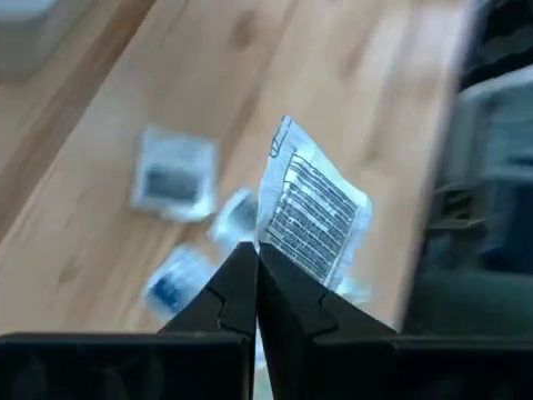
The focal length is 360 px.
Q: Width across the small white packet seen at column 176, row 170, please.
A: Approximately 5.3 cm.
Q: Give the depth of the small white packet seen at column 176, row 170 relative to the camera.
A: Approximately 23.5 cm.
